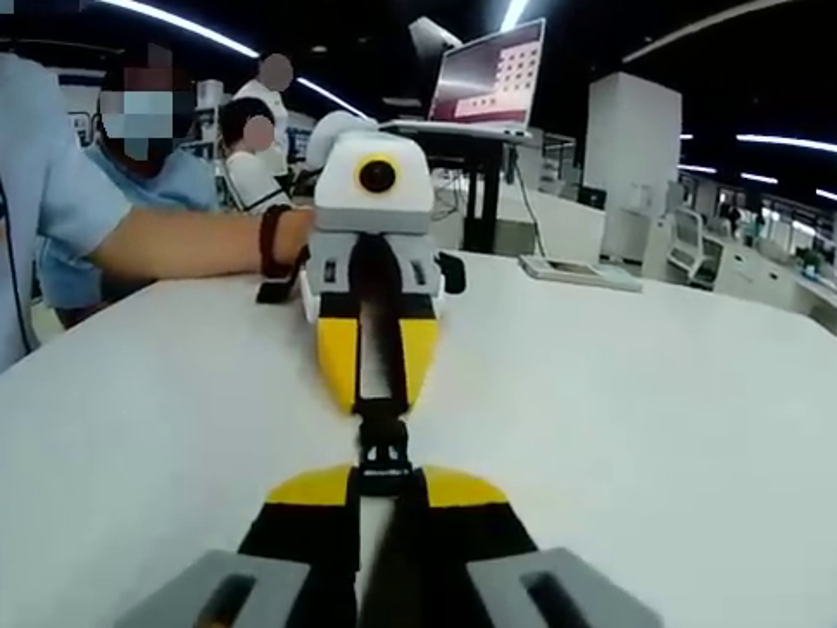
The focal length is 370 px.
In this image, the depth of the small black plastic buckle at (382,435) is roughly 14.0 cm.
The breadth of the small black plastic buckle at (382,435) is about 1.8 cm.
